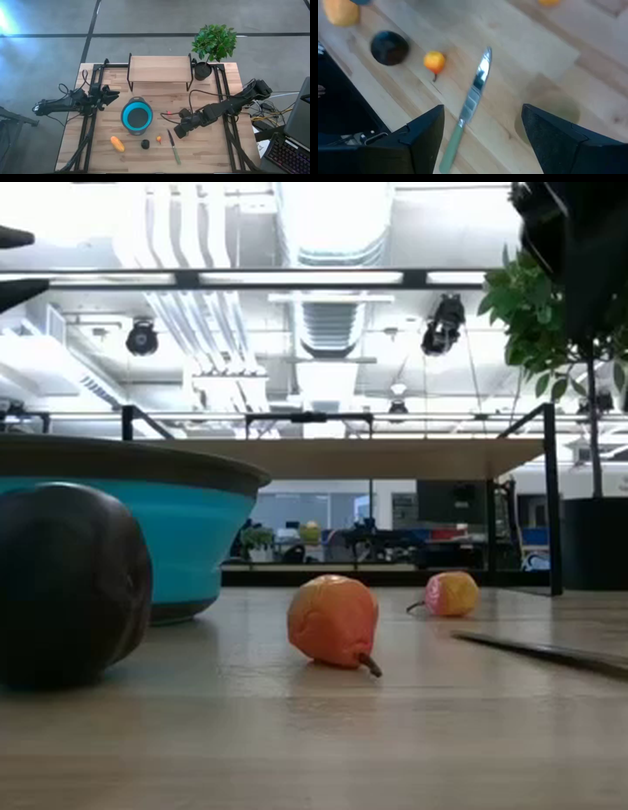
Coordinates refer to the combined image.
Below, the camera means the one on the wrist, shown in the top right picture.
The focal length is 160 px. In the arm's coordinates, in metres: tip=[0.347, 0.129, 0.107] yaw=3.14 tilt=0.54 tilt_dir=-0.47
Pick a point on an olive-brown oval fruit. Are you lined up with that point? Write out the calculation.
Olive-brown oval fruit: pixel (561, 104)
Spot straight below the gripper: (520, 91)
Gap right in the picture ≈ 0.048 m
Gap up in the picture ≈ -0.013 m
Picture right, in the arm's axes = (cos(yaw), sin(yaw)) = (cos(3.14), sin(3.14)) = (-1.000, 0.002)
Picture up, in the arm's axes = (-sin(yaw), cos(yaw)) = (-0.002, -1.000)
Move = gap right × picture right + gap up × picture up = 0.048 × (-1.000, 0.002) + (-0.013) × (-0.002, -1.000) = (-0.048, 0.013) m
Target = tip + move = (0.347, 0.129) + (-0.048, 0.013) = (0.299, 0.142) m
Length of the move = √((-0.048)² + 0.013²) = 0.050 m
Lined up (within 0.02 m)? 0.050 ≥ 0.02, so no
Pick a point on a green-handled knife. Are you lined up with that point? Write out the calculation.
Green-handled knife: pixel (469, 104)
Spot straight below the gripper: (520, 91)
Gap right in the picture ≈ -0.075 m
Gap up in the picture ≈ -0.025 m
Picture right, in the arm's axes = (cos(yaw), sin(yaw)) = (cos(3.14), sin(3.14)) = (-1.000, 0.002)
Picture up, in the arm's axes = (-sin(yaw), cos(yaw)) = (-0.002, -1.000)
Move = gap right × picture right + gap up × picture up = -0.075 × (-1.000, 0.002) + (-0.025) × (-0.002, -1.000) = (0.075, 0.025) m
Target = tip + move = (0.347, 0.129) + (0.075, 0.025) = (0.422, 0.154) m
Length of the move = √(0.075² + 0.025²) = 0.079 m
Lined up (within 0.02 m)? 0.079 ≥ 0.02, so no
